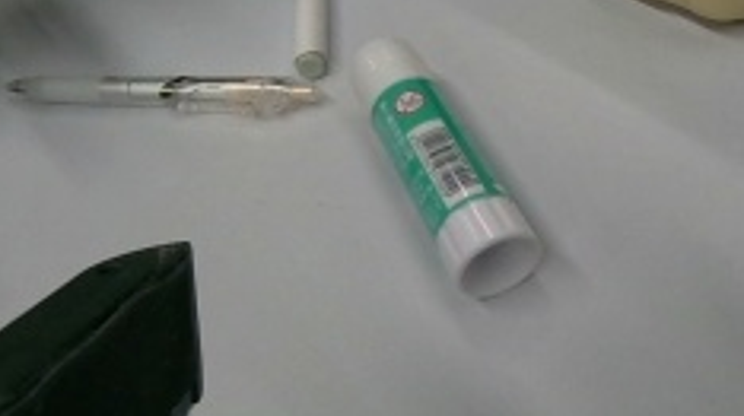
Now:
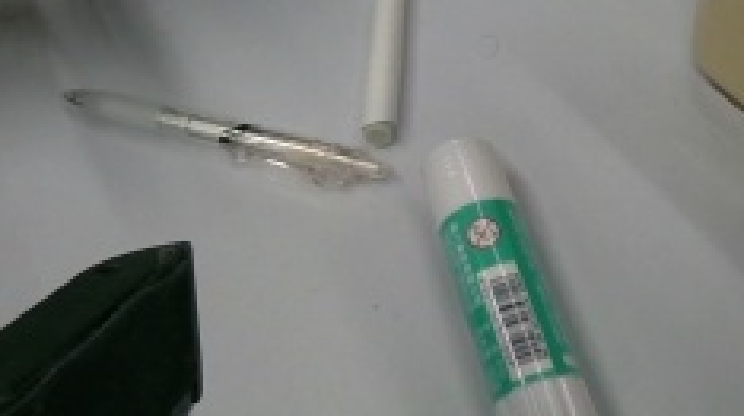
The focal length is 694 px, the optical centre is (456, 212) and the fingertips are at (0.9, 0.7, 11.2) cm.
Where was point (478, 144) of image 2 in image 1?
[398, 43]
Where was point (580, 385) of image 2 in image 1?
[513, 207]
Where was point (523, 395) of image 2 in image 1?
[458, 217]
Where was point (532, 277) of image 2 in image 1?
[459, 130]
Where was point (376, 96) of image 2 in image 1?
[305, 33]
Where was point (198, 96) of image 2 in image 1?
[138, 67]
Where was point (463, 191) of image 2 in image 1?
[388, 76]
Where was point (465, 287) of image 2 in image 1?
[398, 150]
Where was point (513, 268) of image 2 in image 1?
[439, 123]
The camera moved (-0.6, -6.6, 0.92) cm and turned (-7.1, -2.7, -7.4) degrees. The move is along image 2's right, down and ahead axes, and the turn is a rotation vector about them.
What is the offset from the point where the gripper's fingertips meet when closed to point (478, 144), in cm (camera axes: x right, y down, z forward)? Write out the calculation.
Same point in image 1: (398, 43)
Lens distortion: small
With the camera's turn undone = (398, 43) rotated by (7.1, 2.7, 7.4) degrees = (458, -55)
Disparity in y = -55 - 144 = -199 px
Pixels from centre = -55 - 212 = -267 px
Depth = (focal length * move down - pixels from centre * move ahead) / disparity = (694 * (-6.6) - (-267) * 0.92) / (-199) = (-4580.4 - (-245.64)) / (-199) = -4334.76 / (-199) = 21.8 cm
Right of the camera = (x - centre x) * depth / focal length = (478 - 456) * 21.8 / 694 = 0.7 cm
Down from the camera = (y - centre y) * depth / focal length = (144 - 212) * 21.8 / 694 = -2.1 cm
From the fingertips = (right, down, depth) - fingertips = (0.7, -2.1, 21.8) - (0.9, 0.7, 11.2) = (-0.2, -2.8, 10.6) cm
Would the fingertips close on that exact spot? no
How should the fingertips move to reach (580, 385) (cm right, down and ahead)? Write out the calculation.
Same point in image 1: (513, 207)
Lens distortion: small
With the camera's turn undone = (513, 207) rotated by (7.1, 2.7, 7.4) degrees = (552, 130)
Disparity in y = 130 - 385 = -255 px
Pixels from centre = 130 - 212 = -82 px
Depth = (focal length * move down - pixels from centre * move ahead) / disparity = (694 * (-6.6) - (-82) * 0.92) / (-255) = (-4580.4 - (-75.44)) / (-255) = -4504.96 / (-255) = 17.7 cm
Right of the camera = (x - centre x) * depth / focal length = (580 - 456) * 17.7 / 694 = 3.2 cm
Down from the camera = (y - centre y) * depth / focal length = (385 - 212) * 17.7 / 694 = 4.4 cm
From the fingertips = (right, down, depth) - fingertips = (3.2, 4.4, 17.7) - (0.9, 0.7, 11.2) = (2.3, 3.7, 6.5) cm
Would the fingertips close on that exact spot? no
